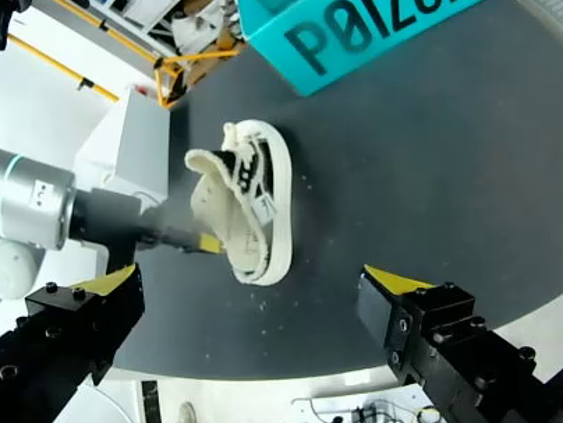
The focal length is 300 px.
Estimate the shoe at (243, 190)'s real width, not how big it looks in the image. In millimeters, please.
It's about 142 millimeters across.

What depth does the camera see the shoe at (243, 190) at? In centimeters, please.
Looks like 36.3 centimeters.

